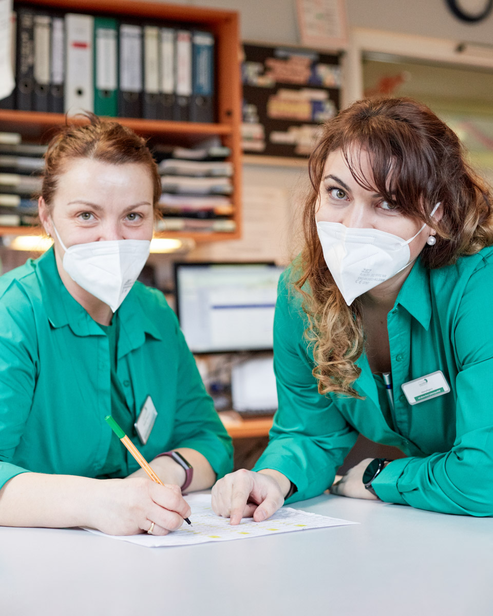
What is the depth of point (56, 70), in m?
2.186
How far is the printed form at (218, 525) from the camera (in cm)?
92.1
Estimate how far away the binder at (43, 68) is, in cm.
217.0
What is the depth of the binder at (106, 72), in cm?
223.2
